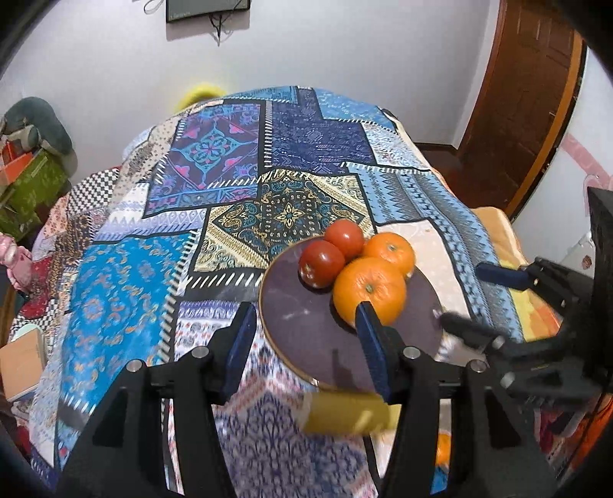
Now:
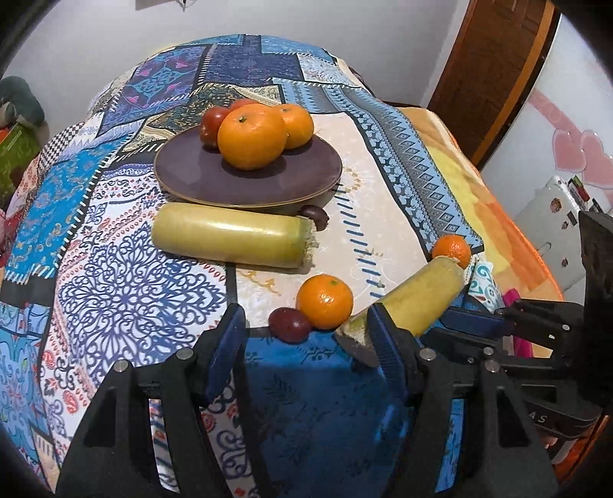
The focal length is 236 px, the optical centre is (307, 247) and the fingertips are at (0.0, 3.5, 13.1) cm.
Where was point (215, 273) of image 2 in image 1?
[355, 442]
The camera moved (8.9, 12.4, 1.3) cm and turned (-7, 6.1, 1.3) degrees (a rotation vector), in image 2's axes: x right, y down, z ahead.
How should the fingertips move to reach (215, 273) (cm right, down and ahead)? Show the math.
Match in image 1: (355, 442)
Lens distortion: too large to triangulate
Depth by eye ≈ 14.9 cm
Right of the camera ≈ -6.2 cm
Down from the camera ≈ 1.7 cm
From the fingertips = (right, down, depth) - fingertips = (-6.2, 1.7, 14.9) - (0.0, 3.5, 13.1) = (-6.2, -1.8, 1.8) cm
If I closed now, would that point be between the fingertips? no
